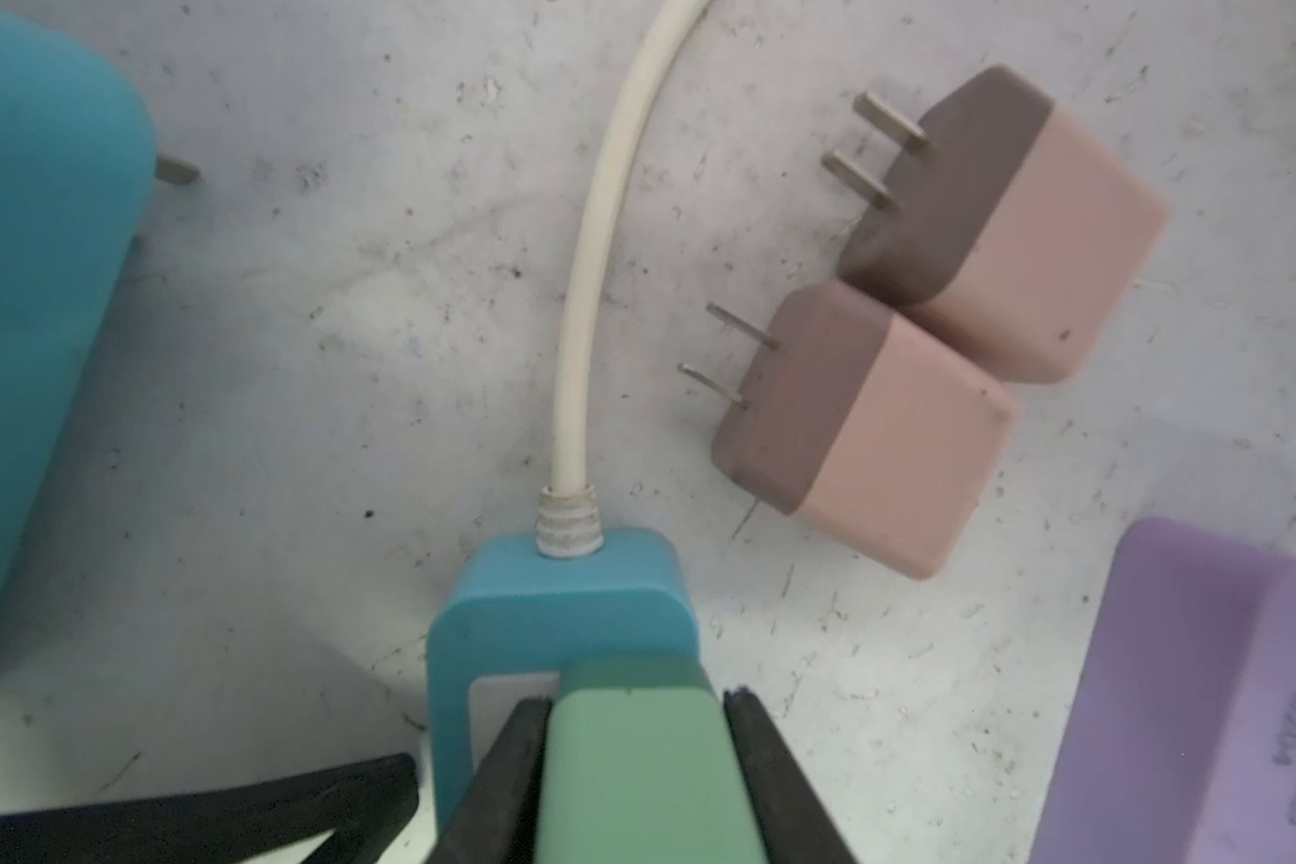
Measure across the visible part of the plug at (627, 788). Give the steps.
Real size ≈ 2.5 cm
Edges: (539, 788), (745, 788)
Size in the image = 745 − 539 = 206 px
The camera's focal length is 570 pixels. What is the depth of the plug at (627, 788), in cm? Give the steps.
Distance = focal length × real size ÷ size in the image = 570 × 2.5 ÷ 206 = 6.9 cm
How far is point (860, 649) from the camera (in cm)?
13.5
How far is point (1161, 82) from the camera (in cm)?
13.0
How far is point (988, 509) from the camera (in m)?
0.134
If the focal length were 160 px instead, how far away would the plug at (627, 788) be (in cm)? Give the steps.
Distance = focal length × real size ÷ size in the image = 160 × 2.5 ÷ 206 = 1.9 cm
